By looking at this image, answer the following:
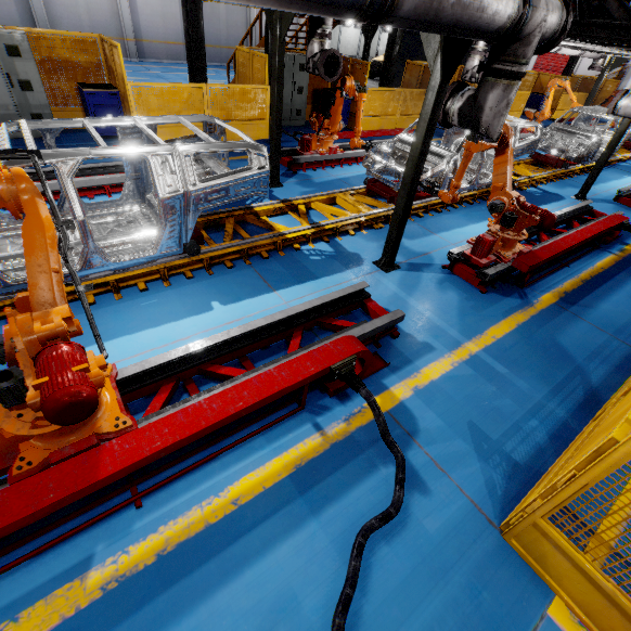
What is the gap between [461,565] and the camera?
2.83 meters

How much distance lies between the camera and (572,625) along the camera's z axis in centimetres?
263

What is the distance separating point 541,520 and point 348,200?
6.49 meters

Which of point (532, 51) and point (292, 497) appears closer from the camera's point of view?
point (292, 497)

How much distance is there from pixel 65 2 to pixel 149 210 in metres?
21.4

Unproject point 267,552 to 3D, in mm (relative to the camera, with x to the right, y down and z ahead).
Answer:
(-375, 1831, 2745)

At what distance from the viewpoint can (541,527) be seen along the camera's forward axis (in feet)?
8.72

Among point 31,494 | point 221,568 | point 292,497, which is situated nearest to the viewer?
point 31,494

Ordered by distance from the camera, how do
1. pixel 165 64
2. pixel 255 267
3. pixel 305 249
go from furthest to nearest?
pixel 165 64
pixel 305 249
pixel 255 267

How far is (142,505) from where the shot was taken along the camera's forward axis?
2875 mm

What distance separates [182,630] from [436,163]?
8.22m

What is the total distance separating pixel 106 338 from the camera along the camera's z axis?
4150 millimetres

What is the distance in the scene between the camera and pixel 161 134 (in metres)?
9.40

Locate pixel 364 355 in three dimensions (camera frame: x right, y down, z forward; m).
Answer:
(0.53, 0.42, 3.76)

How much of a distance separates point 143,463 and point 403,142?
816 centimetres

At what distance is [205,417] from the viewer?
2.86 metres

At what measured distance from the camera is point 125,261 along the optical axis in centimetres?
438

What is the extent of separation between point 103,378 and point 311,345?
7.03 feet

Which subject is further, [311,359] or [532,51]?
[532,51]

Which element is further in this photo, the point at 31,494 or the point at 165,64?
the point at 165,64

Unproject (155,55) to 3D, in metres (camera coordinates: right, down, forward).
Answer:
(-9.89, -16.07, 20.96)

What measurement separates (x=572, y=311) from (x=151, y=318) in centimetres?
647

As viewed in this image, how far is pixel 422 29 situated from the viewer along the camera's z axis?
125 inches
